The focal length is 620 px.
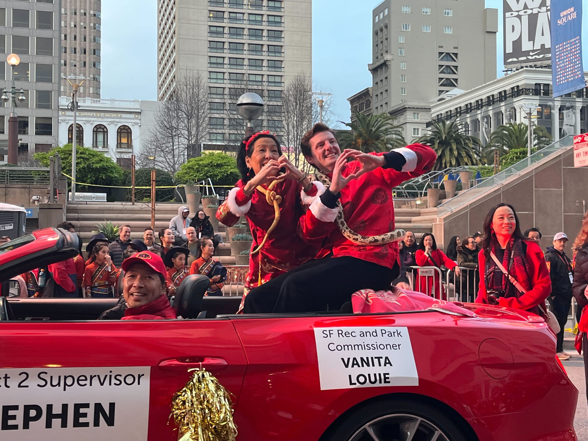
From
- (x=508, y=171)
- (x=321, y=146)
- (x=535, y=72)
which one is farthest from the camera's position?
(x=535, y=72)

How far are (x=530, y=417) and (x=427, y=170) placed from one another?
152 centimetres

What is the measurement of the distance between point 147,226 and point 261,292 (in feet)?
49.3

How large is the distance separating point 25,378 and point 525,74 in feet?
269

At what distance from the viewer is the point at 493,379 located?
9.75 ft

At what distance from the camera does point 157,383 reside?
2.73 meters

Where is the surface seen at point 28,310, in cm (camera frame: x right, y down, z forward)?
(-169, 57, 395)

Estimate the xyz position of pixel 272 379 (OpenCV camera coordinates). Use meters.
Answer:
(-0.10, 0.72, 2.81)

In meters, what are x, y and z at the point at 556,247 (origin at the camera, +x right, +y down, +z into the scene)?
(3.73, 0.38, 8.80)

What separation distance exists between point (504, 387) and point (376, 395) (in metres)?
0.64

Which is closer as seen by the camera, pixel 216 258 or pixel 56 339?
pixel 56 339

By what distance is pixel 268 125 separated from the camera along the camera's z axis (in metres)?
56.7

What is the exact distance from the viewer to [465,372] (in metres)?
2.94

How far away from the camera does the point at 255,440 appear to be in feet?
9.18

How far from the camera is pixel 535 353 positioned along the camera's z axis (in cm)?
307

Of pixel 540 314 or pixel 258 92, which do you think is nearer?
pixel 540 314

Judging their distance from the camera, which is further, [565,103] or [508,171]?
[565,103]

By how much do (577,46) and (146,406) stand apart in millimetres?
14065

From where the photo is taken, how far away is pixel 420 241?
37.7 feet

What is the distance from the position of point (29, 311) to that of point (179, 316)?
1.15 m

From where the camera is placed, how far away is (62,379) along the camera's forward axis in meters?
2.66

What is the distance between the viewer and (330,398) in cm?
282

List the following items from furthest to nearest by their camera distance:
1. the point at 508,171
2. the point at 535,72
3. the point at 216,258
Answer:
the point at 535,72 → the point at 508,171 → the point at 216,258
